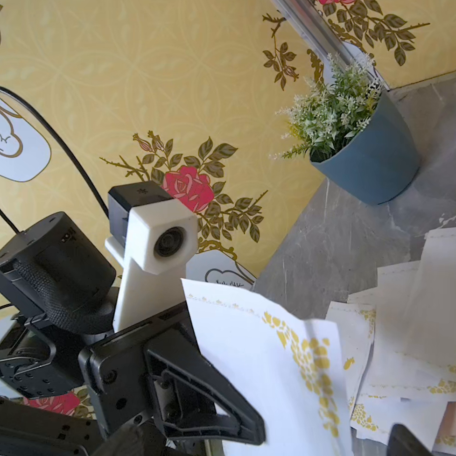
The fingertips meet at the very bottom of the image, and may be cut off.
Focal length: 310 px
lateral offset of the potted plant @ column 349, row 128 from the gripper fingers in cm? Tell me briefly. Just about 12.1 cm to the right.
How far away from the fingertips is the white stationery paper sheet @ column 277, row 354 in cm? Answer in a sentence. I estimate 3.7 cm.
For the potted plant @ column 349, row 128, give the up-or-down offset from the gripper's boresight in the wrist image. Measure in cm. Tell me briefly. 4.9 cm up.
